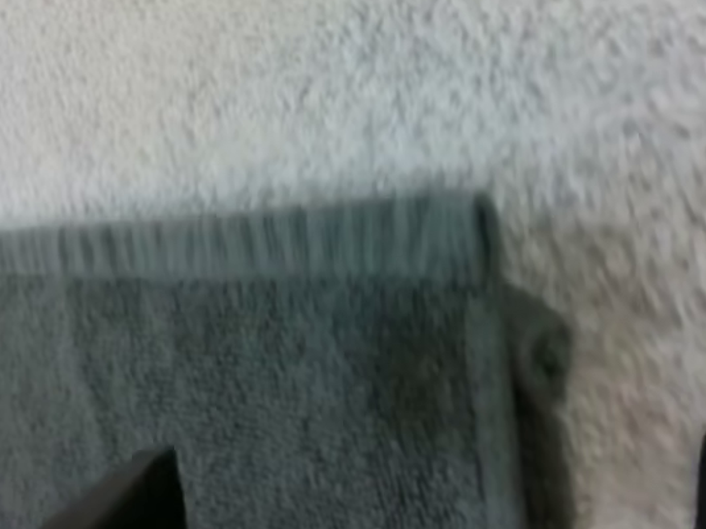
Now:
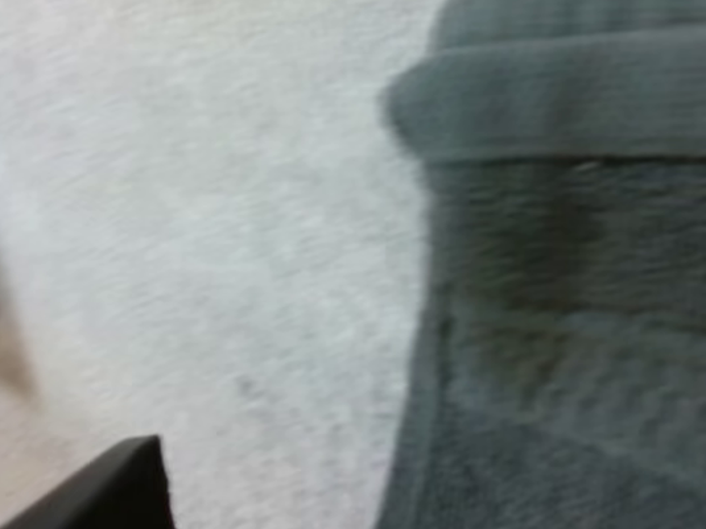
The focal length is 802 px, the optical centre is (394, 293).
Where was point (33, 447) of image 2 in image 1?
out of view
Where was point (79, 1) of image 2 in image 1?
out of view
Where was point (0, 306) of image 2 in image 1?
out of view
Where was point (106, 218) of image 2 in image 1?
out of view
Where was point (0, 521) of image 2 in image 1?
out of view
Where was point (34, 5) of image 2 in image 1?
out of view
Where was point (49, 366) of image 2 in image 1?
out of view
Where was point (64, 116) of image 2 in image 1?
out of view
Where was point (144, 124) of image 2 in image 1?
out of view
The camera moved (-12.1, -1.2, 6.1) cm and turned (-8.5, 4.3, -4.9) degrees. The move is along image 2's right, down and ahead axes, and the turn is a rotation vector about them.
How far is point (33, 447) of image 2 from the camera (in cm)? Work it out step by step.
In image 1: out of view, so can't triangulate
Depth ≈ 35.2 cm
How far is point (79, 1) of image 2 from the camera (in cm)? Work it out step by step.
In image 1: out of view, so can't triangulate
Depth ≈ 23.4 cm
